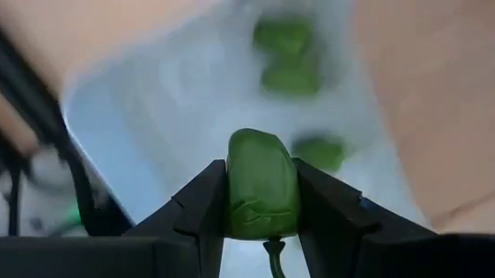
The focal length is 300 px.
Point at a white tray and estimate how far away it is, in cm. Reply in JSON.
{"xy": [155, 110], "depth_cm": 21.9}
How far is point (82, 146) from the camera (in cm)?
22.6
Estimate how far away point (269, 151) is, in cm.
9.4
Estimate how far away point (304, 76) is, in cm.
21.3
